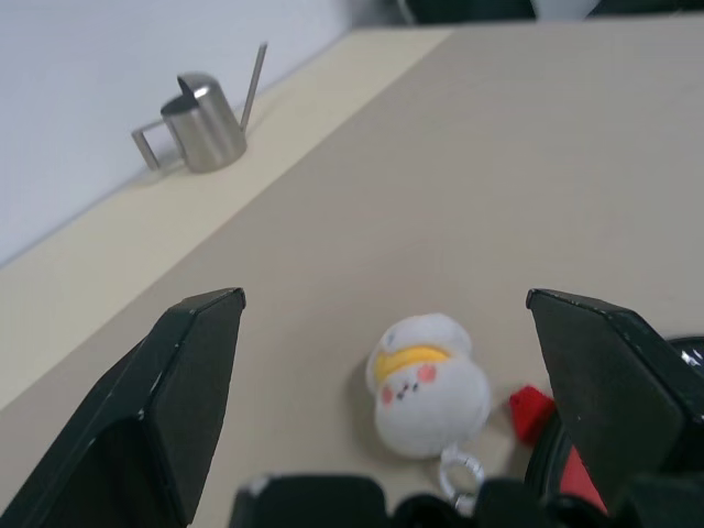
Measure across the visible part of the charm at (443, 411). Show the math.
Actual span ≈ 5.5 cm
Opposite edges: (375, 426), (489, 402)
Span in the image = √((489 - 375)² + (426 - 402)²) = 116 px
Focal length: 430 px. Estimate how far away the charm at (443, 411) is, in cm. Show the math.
Distance = focal length · actual span / span in the image = 430 · 5.5 / 116 = 20.4 cm
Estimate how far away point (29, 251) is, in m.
0.53
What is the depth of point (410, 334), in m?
0.23
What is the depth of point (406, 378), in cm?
20.5
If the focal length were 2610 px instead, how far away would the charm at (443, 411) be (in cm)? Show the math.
Distance = focal length · actual span / span in the image = 2610 · 5.5 / 116 = 123.8 cm
